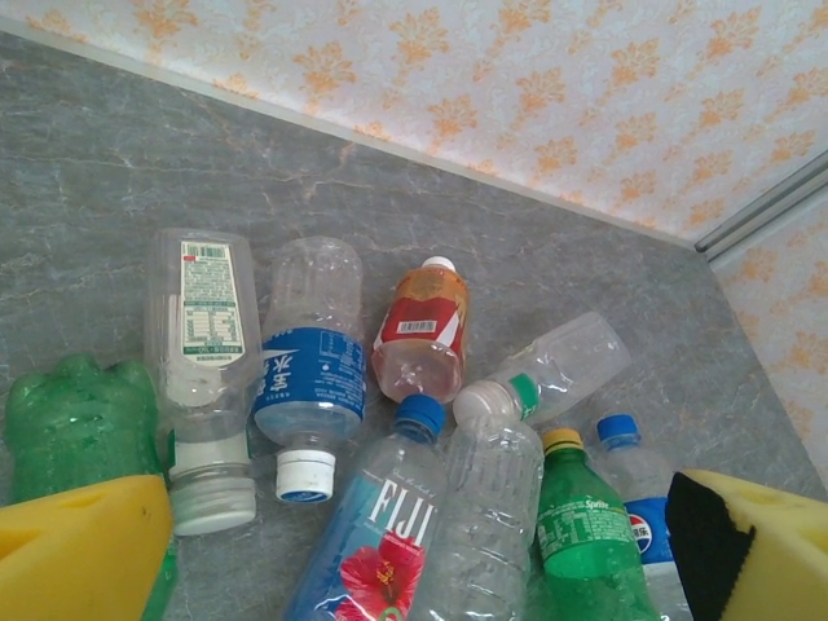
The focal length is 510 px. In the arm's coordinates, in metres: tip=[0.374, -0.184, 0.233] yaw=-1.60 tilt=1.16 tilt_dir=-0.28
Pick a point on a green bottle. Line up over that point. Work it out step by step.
Green bottle: at (590, 555)
Spot straight below the gripper: (200, 614)
Gap right in the image ≈ 0.215 m
Gap up in the image ≈ 0.037 m
Image right, in the arm's axes = (cos(yaw), sin(yaw)) = (cos(-1.60), sin(-1.60)) = (-0.029, -1.000)
Image up, in the arm's axes = (-sin(yaw), cos(yaw)) = (1.000, -0.029)
Move = gap right × image right + gap up × image up = 0.215 × (-0.029, -1.000) + 0.037 × (1.000, -0.029) = (0.031, -0.216) m
Goal = tip + move = (0.374, -0.184) + (0.031, -0.216) = (0.405, -0.400) m
Distance to move = √(0.031² + (-0.216)²) = 0.218 m
Lined up before moving (within 0.02 m)? 0.218 ≥ 0.02, so no
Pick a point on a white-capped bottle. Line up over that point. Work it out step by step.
White-capped bottle: at (202, 337)
Spot straight below the gripper: (200, 614)
Gap right in the image ≈ -0.036 m
Gap up in the image ≈ 0.116 m
Image right, in the arm's axes = (cos(yaw), sin(yaw)) = (cos(-1.60), sin(-1.60)) = (-0.029, -1.000)
Image up, in the arm's axes = (-sin(yaw), cos(yaw)) = (1.000, -0.029)
Move = gap right × image right + gap up × image up = -0.036 × (-0.029, -1.000) + 0.116 × (1.000, -0.029) = (0.117, 0.033) m
Goal = tip + move = (0.374, -0.184) + (0.117, 0.033) = (0.491, -0.151) m
Distance to move = √(0.117² + 0.033²) = 0.122 m
Lined up before moving (within 0.02 m)? 0.122 ≥ 0.02, so no
